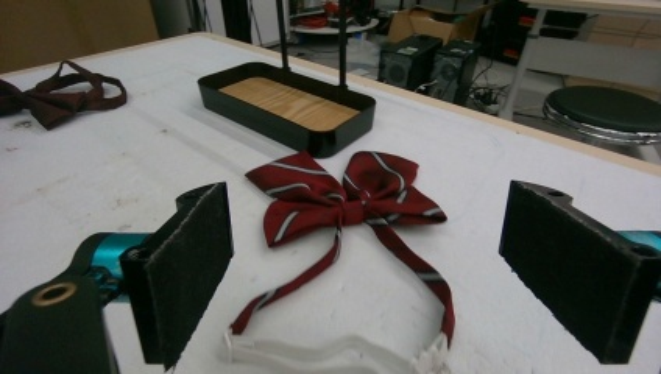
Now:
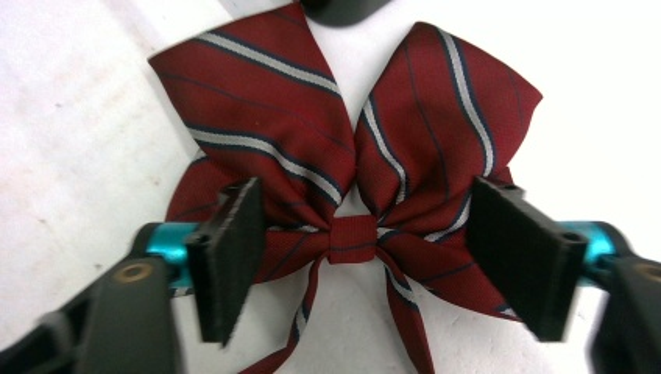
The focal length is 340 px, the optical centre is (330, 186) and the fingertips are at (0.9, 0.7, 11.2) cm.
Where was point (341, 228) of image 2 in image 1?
[346, 204]
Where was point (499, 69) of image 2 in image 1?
[396, 157]
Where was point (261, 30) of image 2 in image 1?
[291, 160]
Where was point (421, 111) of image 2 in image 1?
[368, 173]
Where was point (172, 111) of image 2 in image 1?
[256, 191]
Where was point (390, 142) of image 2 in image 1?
[357, 184]
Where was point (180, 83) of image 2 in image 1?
[260, 178]
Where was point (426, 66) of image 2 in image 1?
[365, 160]
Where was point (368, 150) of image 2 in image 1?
[349, 187]
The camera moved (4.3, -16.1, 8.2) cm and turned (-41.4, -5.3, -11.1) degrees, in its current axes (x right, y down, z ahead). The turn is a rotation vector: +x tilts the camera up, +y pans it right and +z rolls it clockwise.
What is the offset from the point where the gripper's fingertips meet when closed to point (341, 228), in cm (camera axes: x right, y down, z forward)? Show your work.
Same point in image 1: (346, 204)
Lens distortion: small
Corrected for the turn = (346, 204) rotated by (41.4, 5.3, 11.1) degrees = (412, -75)
Disparity in y = -75 − 228 = -303 px
Pixels from centre = -75 − 186 = -261 px
Depth = (focal length × move down − pixels from centre × move ahead) ÷ disparity = (340 × (-16.1) − (-261) × 8.2) ÷ (-303) = (-5474 − (-2140.2)) ÷ (-303) = -3333.8 ÷ (-303) = 11.0 cm
Right of the camera = (x − centre x) × depth ÷ focal length = (341 − 330) × 11.0 ÷ 340 = 0.4 cm
Down from the camera = (y − centre y) × depth ÷ focal length = (228 − 186) × 11.0 ÷ 340 = 1.4 cm
Offset = (right, down, depth) − fingertips = (0.4, 1.4, 11.0) − (0.9, 0.7, 11.2) = (-0.5, 0.7, -0.2) cm
Would the fingertips close on that exact spot? yes
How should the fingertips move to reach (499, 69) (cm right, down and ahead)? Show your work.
Same point in image 1: (396, 157)
Lens distortion: small
Corrected for the turn = (396, 157) rotated by (41.4, 5.3, 11.1) degrees = (505, -145)
Disparity in y = -145 − 69 = -214 px
Pixels from centre = -145 − 186 = -331 px
Depth = (focal length × move down − pixels from centre × move ahead) ÷ disparity = (340 × (-16.1) − (-331) × 8.2) ÷ (-214) = (-5474 − (-2714.2)) ÷ (-214) = -2759.8 ÷ (-214) = 12.9 cm
Right of the camera = (x − centre x) × depth ÷ focal length = (499 − 330) × 12.9 ÷ 340 = 6.4 cm
Down from the camera = (y − centre y) × depth ÷ focal length = (69 − 186) × 12.9 ÷ 340 = -4.4 cm
Offset = (right, down, depth) − fingertips = (6.4, -4.4, 12.9) − (0.9, 0.7, 11.2) = (5.5, -5.1, 1.7) cm
Would the fingertips close on that exact spot? no
